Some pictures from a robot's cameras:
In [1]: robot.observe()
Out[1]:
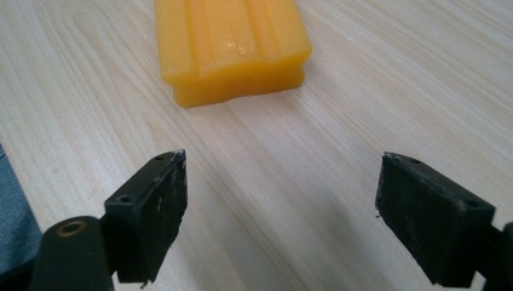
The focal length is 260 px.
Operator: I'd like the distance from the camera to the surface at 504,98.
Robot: 14.2 centimeters from the camera.
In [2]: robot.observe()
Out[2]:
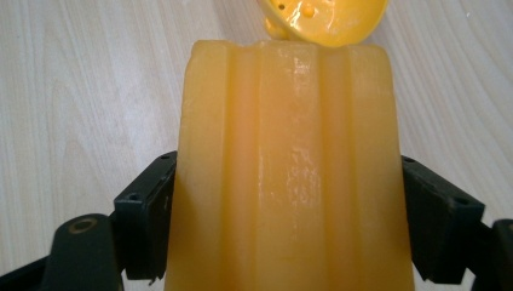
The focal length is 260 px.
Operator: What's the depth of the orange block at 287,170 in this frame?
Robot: Roughly 7.4 centimeters.
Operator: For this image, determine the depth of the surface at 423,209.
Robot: That's 7.0 centimeters.
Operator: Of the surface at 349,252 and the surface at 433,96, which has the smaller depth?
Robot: I'd say the surface at 349,252.
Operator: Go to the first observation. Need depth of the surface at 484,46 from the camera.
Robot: Its depth is about 15.5 centimeters.
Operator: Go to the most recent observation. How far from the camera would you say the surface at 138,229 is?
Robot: It's 6.4 centimeters away.
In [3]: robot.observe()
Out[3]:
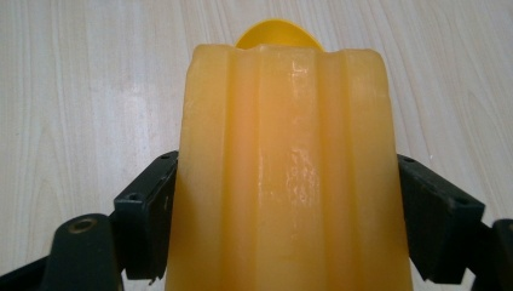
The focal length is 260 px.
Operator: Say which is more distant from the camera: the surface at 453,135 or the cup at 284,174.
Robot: It would be the surface at 453,135.
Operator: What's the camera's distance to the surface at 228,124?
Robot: I'd say 7.9 centimeters.
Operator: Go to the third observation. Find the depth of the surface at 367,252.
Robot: Close to 7.1 centimeters.
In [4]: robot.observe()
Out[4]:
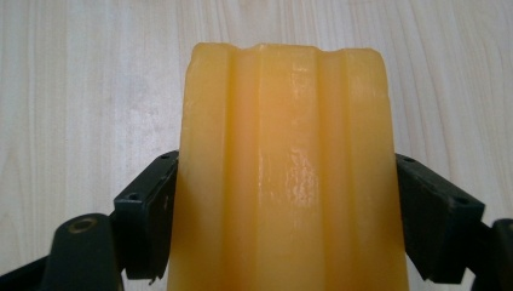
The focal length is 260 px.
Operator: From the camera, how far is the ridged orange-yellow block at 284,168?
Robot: It's roughly 7.6 centimeters from the lens.
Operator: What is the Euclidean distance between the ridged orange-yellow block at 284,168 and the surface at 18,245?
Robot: Just about 19.8 centimeters.
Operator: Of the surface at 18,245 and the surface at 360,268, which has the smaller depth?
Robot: I'd say the surface at 360,268.
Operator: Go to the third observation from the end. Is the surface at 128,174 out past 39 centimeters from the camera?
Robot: nope
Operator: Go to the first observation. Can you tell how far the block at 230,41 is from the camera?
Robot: Roughly 12.5 centimeters.
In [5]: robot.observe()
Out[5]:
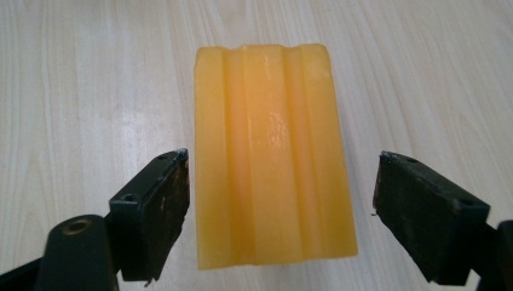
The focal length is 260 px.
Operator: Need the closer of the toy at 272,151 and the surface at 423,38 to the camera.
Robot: The toy at 272,151, by the look of it.
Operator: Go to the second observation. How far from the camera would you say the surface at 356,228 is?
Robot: The camera is 7.2 centimeters from the surface at 356,228.
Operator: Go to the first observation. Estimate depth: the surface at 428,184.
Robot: Estimated at 6.9 centimeters.
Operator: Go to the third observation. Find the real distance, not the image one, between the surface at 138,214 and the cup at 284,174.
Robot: Roughly 3.9 centimeters in a straight line.
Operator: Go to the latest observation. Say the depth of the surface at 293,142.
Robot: 12.5 centimeters from the camera.
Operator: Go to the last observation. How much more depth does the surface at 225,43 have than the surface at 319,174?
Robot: 11.2 centimeters farther.
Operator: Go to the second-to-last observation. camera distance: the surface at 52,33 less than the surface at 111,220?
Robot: nope
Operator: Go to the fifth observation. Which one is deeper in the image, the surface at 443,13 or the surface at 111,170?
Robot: That's the surface at 443,13.
